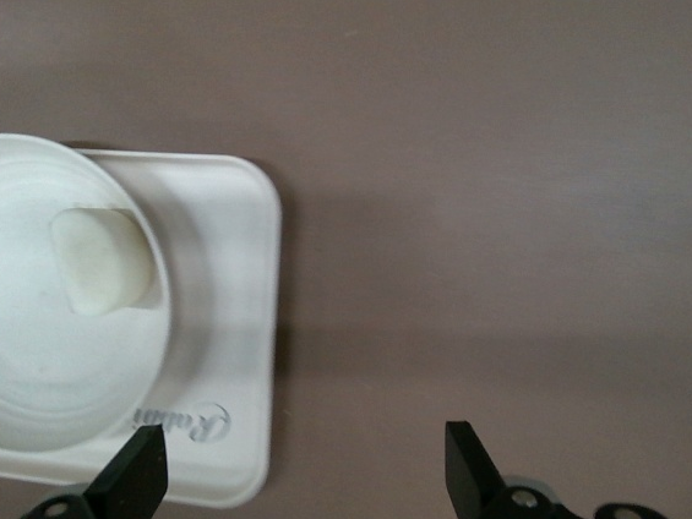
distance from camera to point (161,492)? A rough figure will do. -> 14 centimeters.
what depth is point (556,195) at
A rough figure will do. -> 28 centimeters.
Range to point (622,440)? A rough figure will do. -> 29 centimeters.
